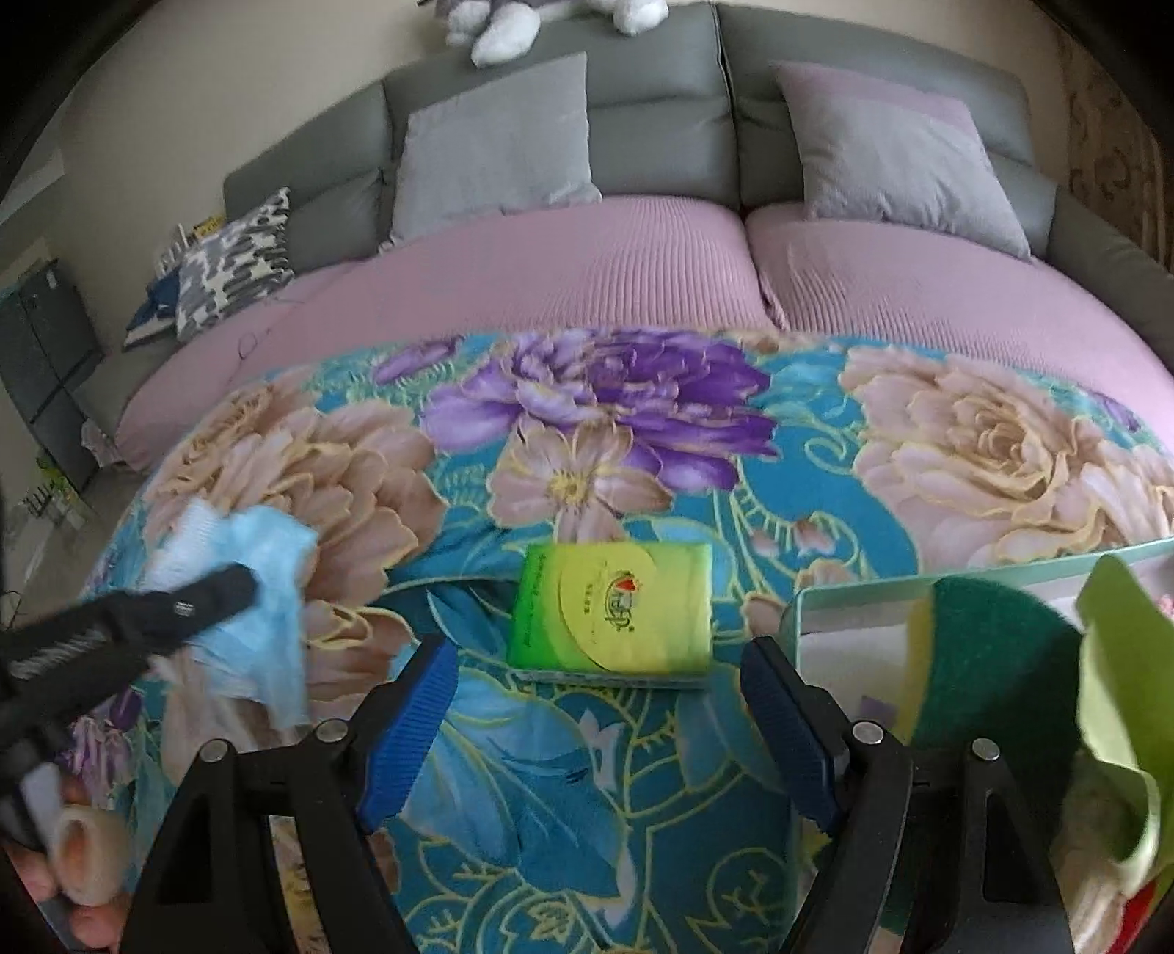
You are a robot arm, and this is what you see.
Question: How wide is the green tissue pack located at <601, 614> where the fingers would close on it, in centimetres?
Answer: Approximately 6.1 centimetres

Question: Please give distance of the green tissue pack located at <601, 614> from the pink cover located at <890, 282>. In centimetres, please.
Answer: Approximately 42.3 centimetres

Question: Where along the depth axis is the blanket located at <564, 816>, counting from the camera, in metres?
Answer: Approximately 0.116 metres

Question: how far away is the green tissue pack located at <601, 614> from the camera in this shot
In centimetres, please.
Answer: Approximately 13.5 centimetres

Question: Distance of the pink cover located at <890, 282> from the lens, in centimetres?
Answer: Approximately 32.1 centimetres

